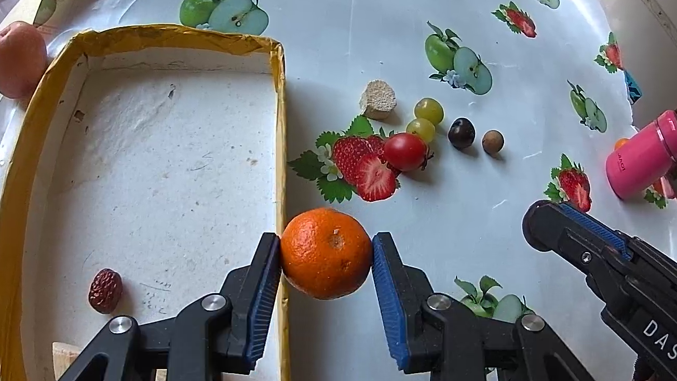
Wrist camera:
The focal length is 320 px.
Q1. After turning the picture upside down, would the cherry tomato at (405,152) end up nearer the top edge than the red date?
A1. No

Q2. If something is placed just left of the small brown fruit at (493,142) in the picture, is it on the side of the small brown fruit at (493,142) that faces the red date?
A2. Yes

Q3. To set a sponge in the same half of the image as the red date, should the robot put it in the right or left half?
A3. Left

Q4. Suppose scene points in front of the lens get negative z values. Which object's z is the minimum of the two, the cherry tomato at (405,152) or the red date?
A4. The cherry tomato

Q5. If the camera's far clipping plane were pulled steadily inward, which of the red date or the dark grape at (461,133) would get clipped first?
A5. The dark grape

